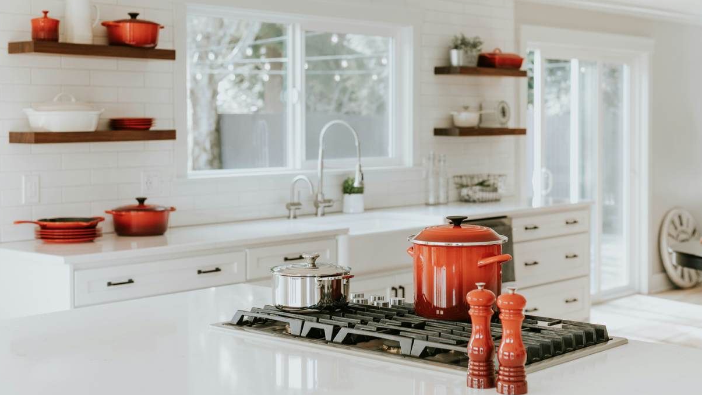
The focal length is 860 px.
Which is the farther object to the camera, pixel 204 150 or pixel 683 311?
pixel 683 311

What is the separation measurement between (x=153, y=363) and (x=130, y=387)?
16 cm

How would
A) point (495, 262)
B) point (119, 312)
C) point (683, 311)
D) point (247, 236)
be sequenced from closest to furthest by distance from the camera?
point (495, 262), point (119, 312), point (247, 236), point (683, 311)

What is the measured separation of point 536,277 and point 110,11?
3036mm

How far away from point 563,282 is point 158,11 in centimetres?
313

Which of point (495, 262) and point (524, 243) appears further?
point (524, 243)

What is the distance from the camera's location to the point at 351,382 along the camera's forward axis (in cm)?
156

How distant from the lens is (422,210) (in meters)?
5.41

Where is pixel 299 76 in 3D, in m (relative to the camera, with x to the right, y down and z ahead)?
(-0.30, -0.72, 5.12)

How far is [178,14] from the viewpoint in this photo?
4452mm

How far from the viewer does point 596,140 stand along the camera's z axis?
287 inches

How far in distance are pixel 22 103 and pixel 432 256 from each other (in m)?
2.66

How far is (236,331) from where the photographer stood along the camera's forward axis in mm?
1946

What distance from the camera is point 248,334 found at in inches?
75.8

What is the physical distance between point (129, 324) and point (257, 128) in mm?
2985

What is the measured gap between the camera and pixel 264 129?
5.01 metres

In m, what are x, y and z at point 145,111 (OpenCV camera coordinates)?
(-1.03, -0.43, 4.34)

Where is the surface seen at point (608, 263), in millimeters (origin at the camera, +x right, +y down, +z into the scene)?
(2275, 579, 7621)

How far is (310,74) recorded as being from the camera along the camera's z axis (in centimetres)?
521

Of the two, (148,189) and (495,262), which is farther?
(148,189)

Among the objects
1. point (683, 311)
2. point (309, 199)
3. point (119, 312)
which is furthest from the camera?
point (683, 311)

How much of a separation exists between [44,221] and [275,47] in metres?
1.80

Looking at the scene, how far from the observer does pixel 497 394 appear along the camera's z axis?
1.47 metres
